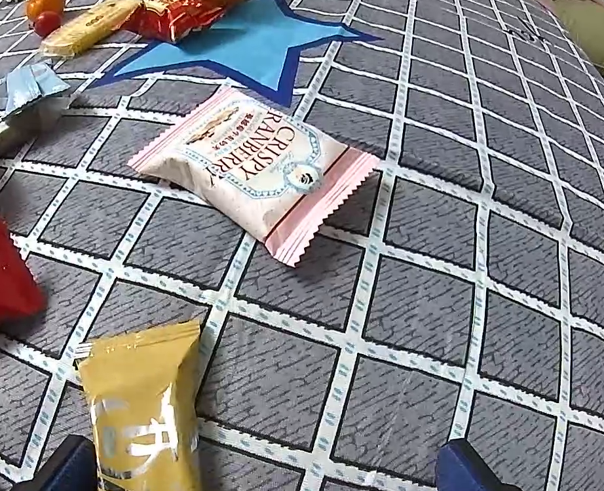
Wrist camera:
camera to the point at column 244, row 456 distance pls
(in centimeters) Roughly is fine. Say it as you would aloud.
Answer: ten centimetres
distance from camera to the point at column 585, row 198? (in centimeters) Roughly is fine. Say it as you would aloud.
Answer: eighteen centimetres
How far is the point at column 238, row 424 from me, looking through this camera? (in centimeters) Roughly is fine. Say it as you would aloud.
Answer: eleven centimetres
